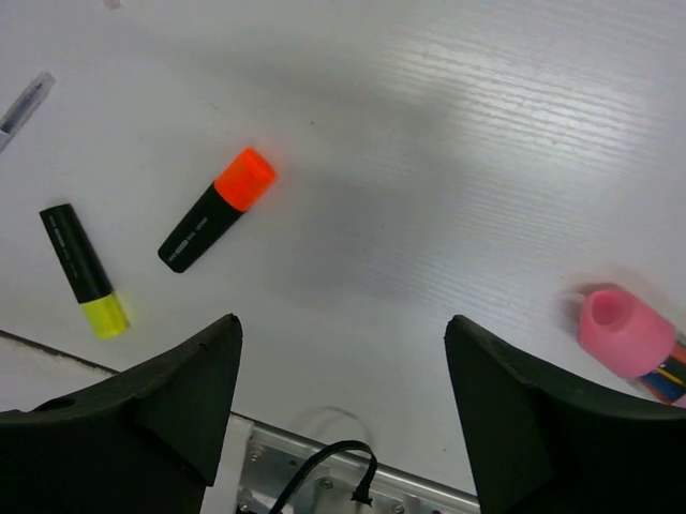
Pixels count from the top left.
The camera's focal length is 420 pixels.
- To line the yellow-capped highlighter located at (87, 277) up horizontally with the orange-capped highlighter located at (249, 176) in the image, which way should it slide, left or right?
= right
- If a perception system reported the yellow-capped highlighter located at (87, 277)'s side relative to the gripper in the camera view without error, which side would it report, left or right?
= left
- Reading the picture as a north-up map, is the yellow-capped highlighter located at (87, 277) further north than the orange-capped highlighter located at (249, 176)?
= no
